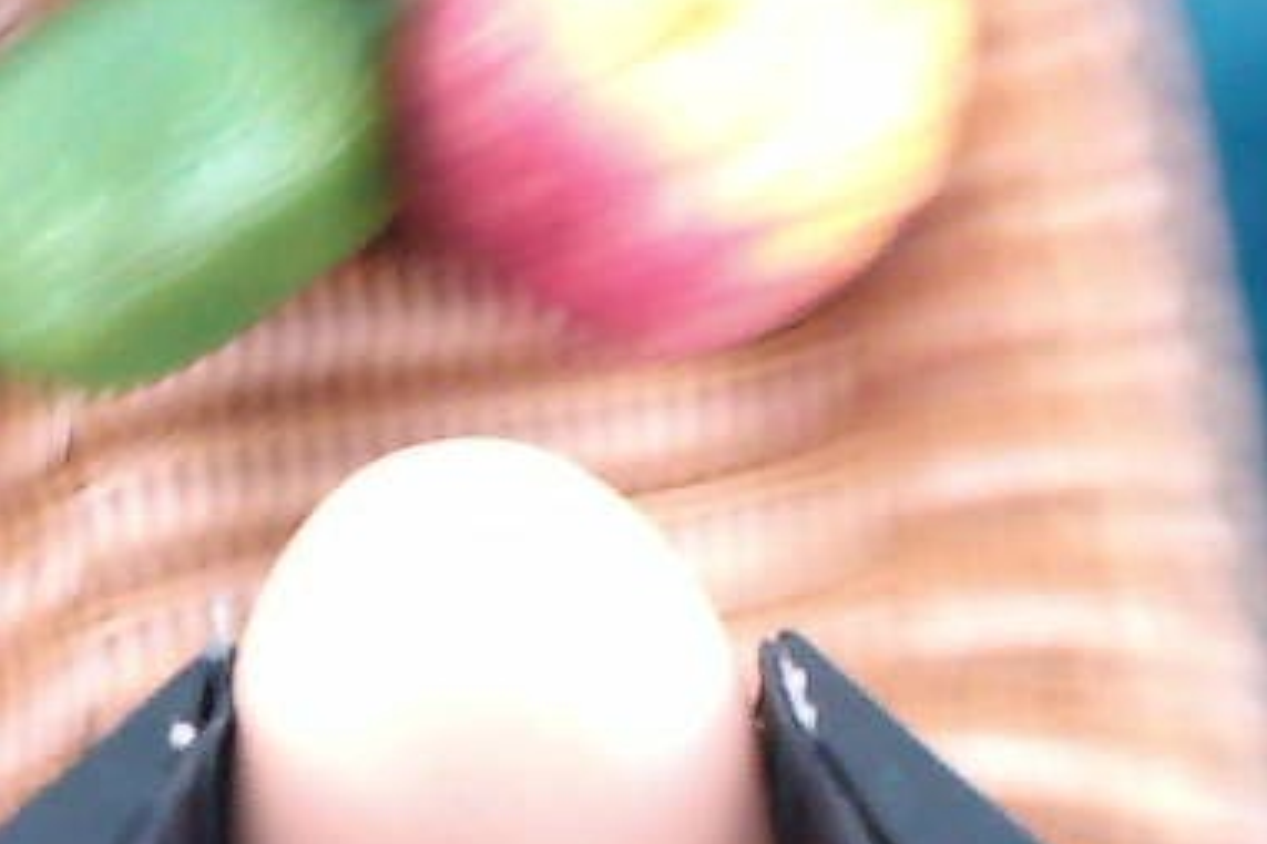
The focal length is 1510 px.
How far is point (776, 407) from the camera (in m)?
0.249
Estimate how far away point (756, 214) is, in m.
0.196
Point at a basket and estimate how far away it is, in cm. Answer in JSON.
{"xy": [985, 476], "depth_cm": 20.9}
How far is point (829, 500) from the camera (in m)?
0.241
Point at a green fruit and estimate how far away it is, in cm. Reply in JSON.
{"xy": [164, 161], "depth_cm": 20.4}
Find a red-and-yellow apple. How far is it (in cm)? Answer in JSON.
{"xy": [690, 38], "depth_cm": 18.9}
